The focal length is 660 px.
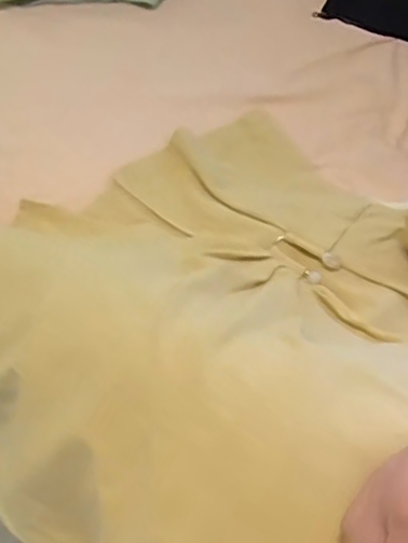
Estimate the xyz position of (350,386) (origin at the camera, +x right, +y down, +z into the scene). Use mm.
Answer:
(92, 72, 423)

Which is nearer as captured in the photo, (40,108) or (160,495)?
(160,495)

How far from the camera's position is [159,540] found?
0.41 metres

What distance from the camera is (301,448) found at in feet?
1.28

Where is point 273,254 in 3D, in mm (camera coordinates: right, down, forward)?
(64, -16, 608)

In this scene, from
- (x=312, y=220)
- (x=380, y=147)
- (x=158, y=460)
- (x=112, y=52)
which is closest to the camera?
(x=158, y=460)

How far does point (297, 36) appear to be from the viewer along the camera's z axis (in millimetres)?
844

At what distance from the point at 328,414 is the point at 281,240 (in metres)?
0.24

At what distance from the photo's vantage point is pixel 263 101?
2.574ft

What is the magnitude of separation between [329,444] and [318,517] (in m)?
0.04

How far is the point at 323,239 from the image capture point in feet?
2.04

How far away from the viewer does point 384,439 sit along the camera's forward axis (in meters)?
0.39

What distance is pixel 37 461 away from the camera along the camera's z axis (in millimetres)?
513

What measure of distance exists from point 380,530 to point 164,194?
438mm

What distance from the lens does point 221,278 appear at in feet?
1.78

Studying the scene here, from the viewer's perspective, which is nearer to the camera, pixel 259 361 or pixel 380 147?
pixel 259 361

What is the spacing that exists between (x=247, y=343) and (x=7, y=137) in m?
0.46

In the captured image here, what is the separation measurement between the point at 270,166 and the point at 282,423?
382 mm

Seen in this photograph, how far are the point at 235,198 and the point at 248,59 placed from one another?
0.764ft

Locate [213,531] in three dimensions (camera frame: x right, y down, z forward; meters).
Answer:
(0.006, 0.143, 0.389)

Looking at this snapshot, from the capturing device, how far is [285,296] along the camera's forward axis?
55.3cm

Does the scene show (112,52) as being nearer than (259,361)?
No

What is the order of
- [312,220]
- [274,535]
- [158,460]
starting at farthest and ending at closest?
[312,220] → [158,460] → [274,535]
